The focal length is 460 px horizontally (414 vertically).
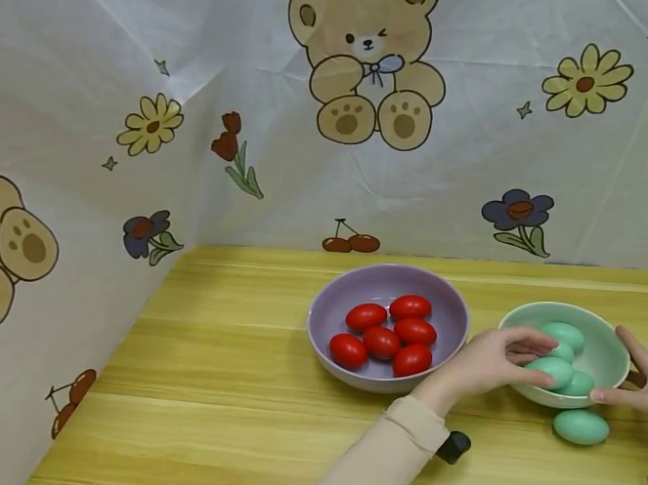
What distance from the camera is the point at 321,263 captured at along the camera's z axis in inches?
30.88

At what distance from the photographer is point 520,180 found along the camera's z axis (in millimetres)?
604

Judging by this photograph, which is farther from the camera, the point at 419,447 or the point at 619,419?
the point at 619,419

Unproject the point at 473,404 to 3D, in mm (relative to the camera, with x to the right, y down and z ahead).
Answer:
(182, 220, 526)

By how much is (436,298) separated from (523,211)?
0.641 ft

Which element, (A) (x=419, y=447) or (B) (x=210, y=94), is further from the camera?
(B) (x=210, y=94)

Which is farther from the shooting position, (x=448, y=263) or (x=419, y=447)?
(x=448, y=263)

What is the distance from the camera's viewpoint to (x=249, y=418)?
56.9 cm

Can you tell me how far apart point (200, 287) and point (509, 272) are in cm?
50.6

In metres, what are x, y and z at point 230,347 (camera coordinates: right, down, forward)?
(-0.135, 0.170, 0.673)

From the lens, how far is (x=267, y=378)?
0.617 metres

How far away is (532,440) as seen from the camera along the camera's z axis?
1.573ft

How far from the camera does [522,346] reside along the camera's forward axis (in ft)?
1.610

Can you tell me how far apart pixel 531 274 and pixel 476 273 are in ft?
0.287

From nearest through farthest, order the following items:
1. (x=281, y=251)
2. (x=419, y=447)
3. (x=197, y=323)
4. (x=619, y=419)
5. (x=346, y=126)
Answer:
1. (x=419, y=447)
2. (x=619, y=419)
3. (x=346, y=126)
4. (x=197, y=323)
5. (x=281, y=251)

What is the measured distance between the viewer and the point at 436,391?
16.56 inches

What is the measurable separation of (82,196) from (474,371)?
0.481 meters

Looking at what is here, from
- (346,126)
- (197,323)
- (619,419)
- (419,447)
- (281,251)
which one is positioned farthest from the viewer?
(281,251)

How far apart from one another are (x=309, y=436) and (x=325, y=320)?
0.160 m

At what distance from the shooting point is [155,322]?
2.367 feet

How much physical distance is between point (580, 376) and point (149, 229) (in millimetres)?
638

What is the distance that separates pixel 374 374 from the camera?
1.890ft

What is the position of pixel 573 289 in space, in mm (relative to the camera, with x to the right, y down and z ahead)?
(384, 79, 663)
